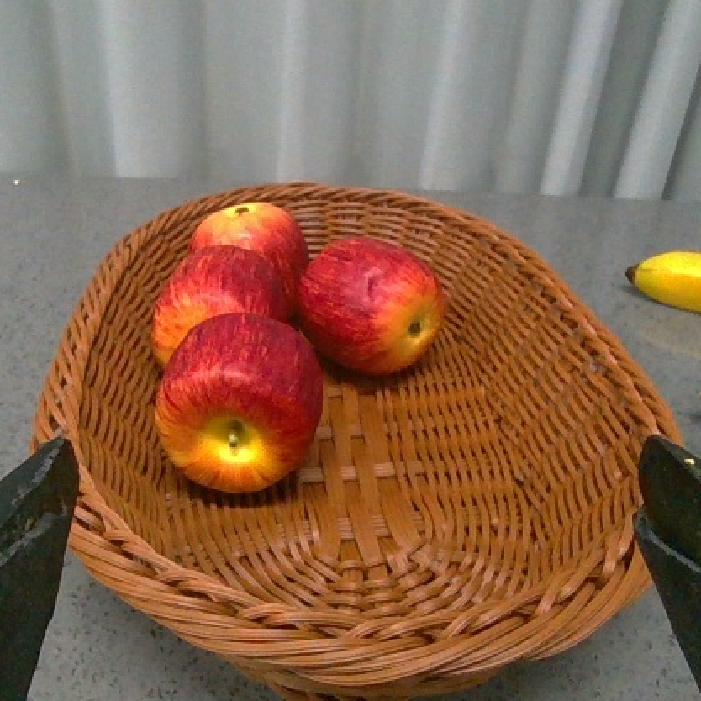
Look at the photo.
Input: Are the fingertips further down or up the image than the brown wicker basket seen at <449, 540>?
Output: Up
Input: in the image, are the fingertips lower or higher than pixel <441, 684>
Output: Higher
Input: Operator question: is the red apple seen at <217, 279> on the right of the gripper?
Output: No
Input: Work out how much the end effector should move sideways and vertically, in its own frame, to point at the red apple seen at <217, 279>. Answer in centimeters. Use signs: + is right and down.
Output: -4.0, 7.4
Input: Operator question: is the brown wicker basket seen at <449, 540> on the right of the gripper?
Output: Yes
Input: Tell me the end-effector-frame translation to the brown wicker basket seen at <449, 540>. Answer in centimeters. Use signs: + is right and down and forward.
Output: 5.5, 13.9, 10.3
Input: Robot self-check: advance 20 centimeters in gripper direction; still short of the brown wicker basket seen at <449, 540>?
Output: No
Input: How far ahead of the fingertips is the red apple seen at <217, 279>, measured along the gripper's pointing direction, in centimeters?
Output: 19.7
